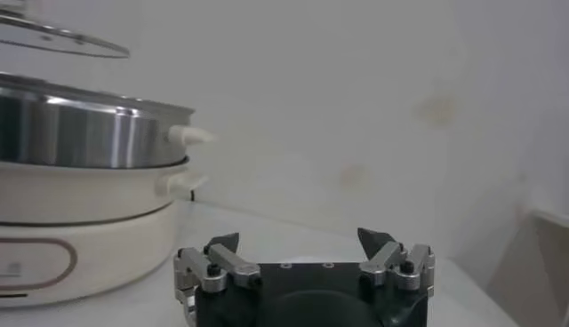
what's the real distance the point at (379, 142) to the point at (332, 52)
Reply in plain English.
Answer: Around 22.5 centimetres, point to point.
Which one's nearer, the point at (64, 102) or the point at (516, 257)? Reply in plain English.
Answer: Looks like the point at (64, 102).
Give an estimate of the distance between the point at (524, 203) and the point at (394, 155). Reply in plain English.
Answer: roughly 30.1 centimetres
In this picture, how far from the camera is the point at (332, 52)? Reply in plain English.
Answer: Estimated at 64.8 centimetres.
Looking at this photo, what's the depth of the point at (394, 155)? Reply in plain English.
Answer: 66.3 centimetres.
